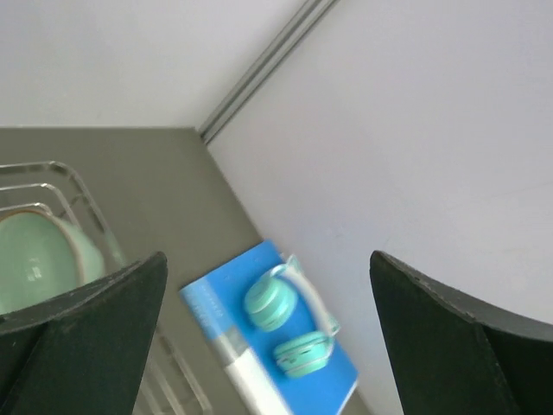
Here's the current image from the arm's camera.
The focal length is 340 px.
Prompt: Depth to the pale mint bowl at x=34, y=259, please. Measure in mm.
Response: 306 mm.

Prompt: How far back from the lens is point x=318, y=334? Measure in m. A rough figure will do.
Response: 0.52 m.

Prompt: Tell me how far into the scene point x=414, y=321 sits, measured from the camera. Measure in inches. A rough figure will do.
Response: 4 in.

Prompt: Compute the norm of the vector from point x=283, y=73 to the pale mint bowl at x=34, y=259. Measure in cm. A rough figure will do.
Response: 51 cm.

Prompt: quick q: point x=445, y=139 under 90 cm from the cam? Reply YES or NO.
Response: YES.

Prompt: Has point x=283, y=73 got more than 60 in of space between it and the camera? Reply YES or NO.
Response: NO.

